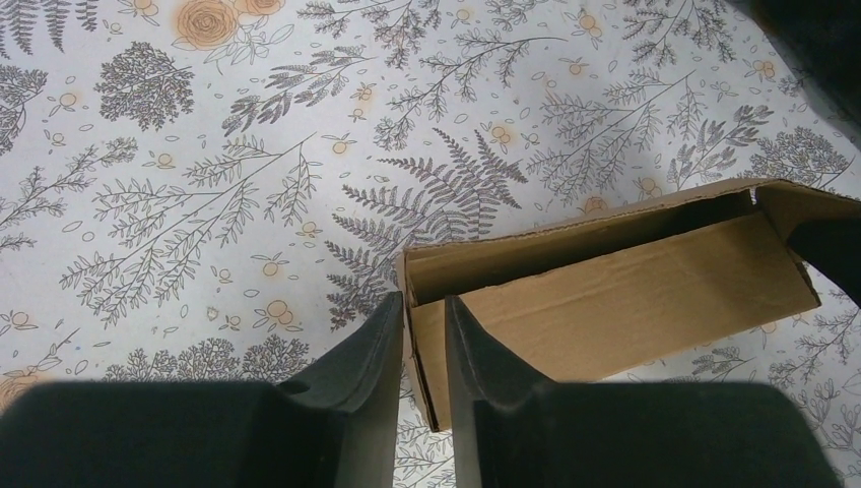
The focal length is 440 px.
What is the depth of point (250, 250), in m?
0.262
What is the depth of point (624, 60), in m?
0.318
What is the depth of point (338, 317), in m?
0.259
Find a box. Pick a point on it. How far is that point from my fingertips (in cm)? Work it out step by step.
Where the fingertips would meet: pixel (426, 304), depth ≈ 14.9 cm
Box: pixel (611, 289), depth ≈ 18.4 cm
Forward = object depth - fingertip depth = 18.4 - 14.9 = 3.5 cm
Right of the fingertips ≈ 7.8 cm
Down from the fingertips ≈ -0.2 cm
Distance = √(forward² + right² + down²) = √(3.5² + 7.8² + (-0.2)²) = 8.6 cm
